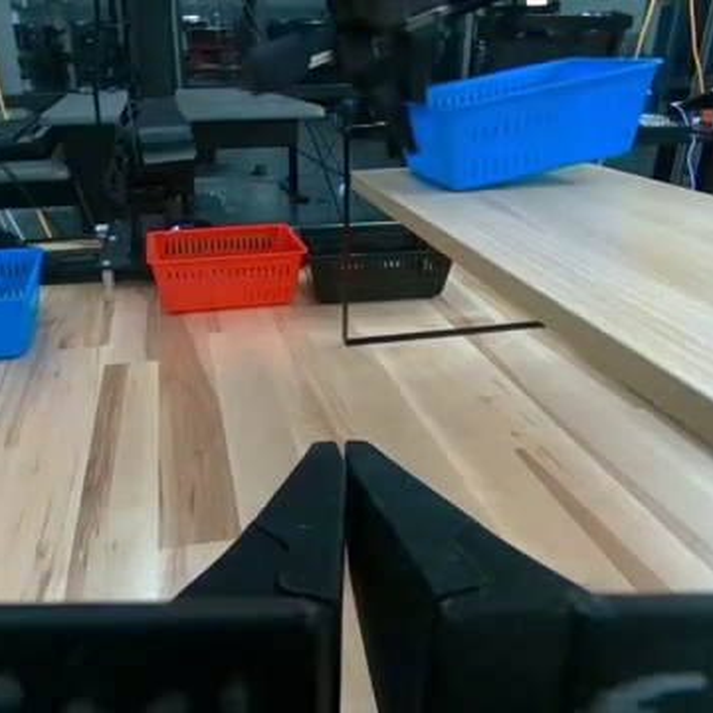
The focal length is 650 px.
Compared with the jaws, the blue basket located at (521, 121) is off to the right.
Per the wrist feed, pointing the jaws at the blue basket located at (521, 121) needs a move up.
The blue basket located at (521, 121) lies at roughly 41.5 centimeters from the camera.
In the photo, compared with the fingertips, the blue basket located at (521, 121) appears higher.
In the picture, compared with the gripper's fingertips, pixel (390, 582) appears lower.
